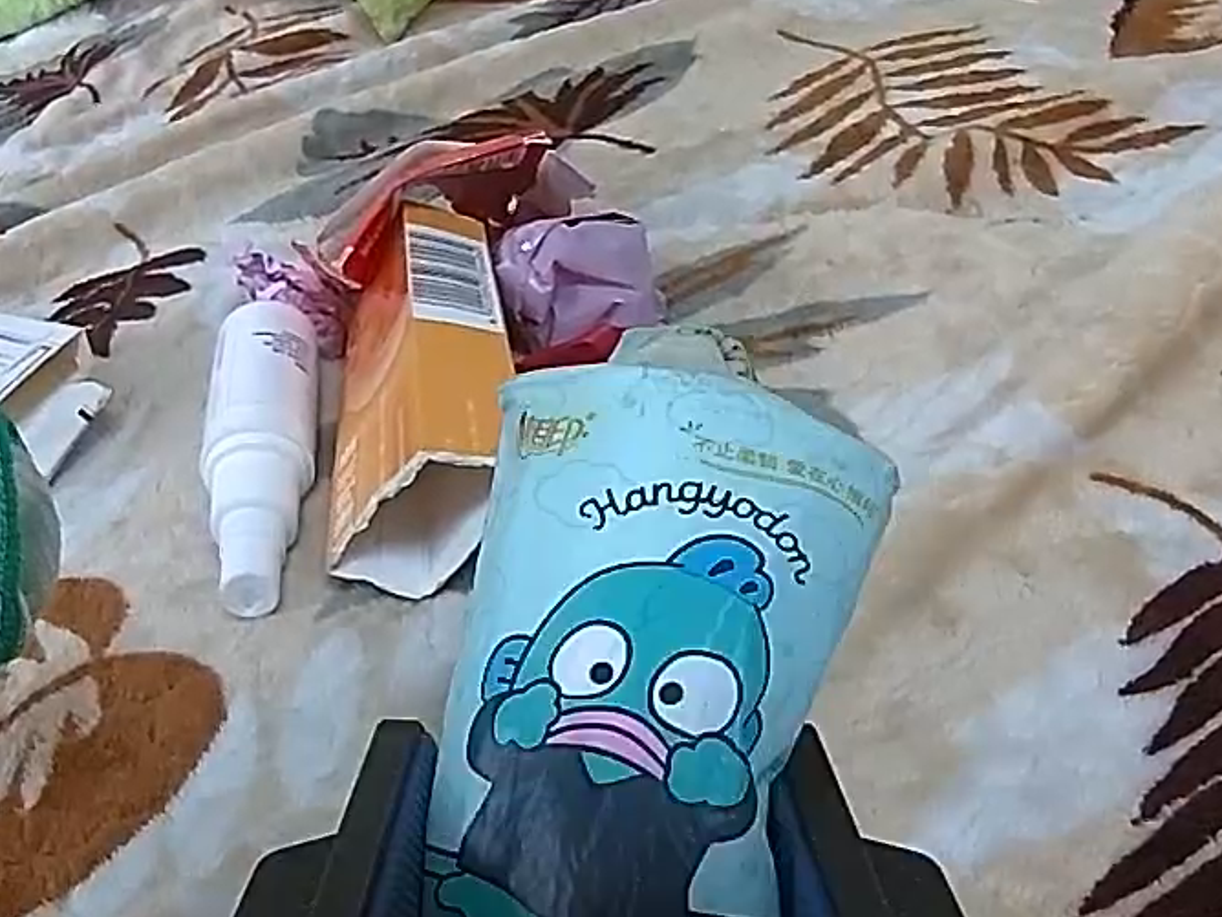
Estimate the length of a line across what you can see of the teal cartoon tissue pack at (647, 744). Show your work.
Physical span ~ 3.3 cm
Edge pixels: (447, 708), (780, 769)
Apparent span = sqrt((780 - 447)**2 + (769 - 708)**2) = 339 px
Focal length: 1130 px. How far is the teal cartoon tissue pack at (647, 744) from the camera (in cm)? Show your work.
Depth = focal length * physical span / apparent span = 1130 * 3.3 / 339 = 11.0 cm
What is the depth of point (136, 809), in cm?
21.2
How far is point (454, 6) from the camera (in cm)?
55.3
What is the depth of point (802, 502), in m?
0.112
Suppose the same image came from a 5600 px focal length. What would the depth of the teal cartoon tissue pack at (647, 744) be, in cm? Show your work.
Depth = focal length * physical span / apparent span = 5600 * 3.3 / 339 = 54.5 cm
